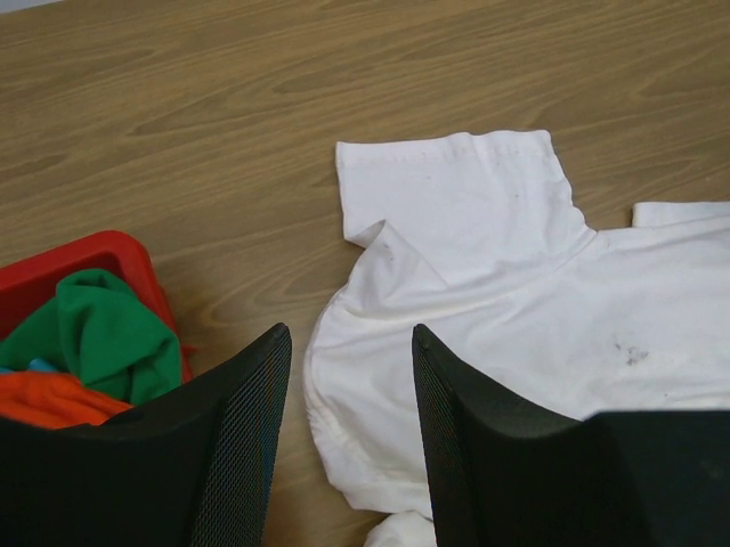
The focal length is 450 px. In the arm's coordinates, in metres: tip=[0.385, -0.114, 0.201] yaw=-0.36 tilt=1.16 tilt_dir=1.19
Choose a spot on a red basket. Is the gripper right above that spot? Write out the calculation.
Red basket: at (29, 279)
Spot straight below the gripper: (348, 371)
Offset right in the picture ≈ -0.182 m
Offset up in the picture ≈ 0.046 m
Picture right, in the arm's axes = (cos(yaw), sin(yaw)) = (cos(-0.36), sin(-0.36)) = (0.936, -0.352)
Picture up, in the arm's axes = (-sin(yaw), cos(yaw)) = (0.352, 0.936)
Move = offset right · picture right + offset up · picture up = -0.182 · (0.936, -0.352) + 0.046 · (0.352, 0.936) = (-0.154, 0.107) m
New position = tip + move = (0.385, -0.114) + (-0.154, 0.107) = (0.231, -0.007) m
Distance to move = √((-0.154)² + 0.107²) = 0.188 m
Lined up (within 0.02 m)? 0.188 ≥ 0.02, so no
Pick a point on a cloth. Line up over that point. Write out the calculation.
Cloth: at (95, 331)
Spot straight below the gripper: (348, 371)
Offset right in the picture ≈ -0.124 m
Offset up in the picture ≈ 0.012 m
Picture right, in the arm's axes = (cos(yaw), sin(yaw)) = (cos(-0.36), sin(-0.36)) = (0.936, -0.352)
Picture up, in the arm's axes = (-sin(yaw), cos(yaw)) = (0.352, 0.936)
Move = offset right · picture right + offset up · picture up = -0.124 · (0.936, -0.352) + 0.012 · (0.352, 0.936) = (-0.112, 0.055) m
New position = tip + move = (0.385, -0.114) + (-0.112, 0.055) = (0.273, -0.059) m
Distance to move = √((-0.112)² + 0.055²) = 0.125 m
Already lined up (within 0.02 m)? 0.125 ≥ 0.02, so no
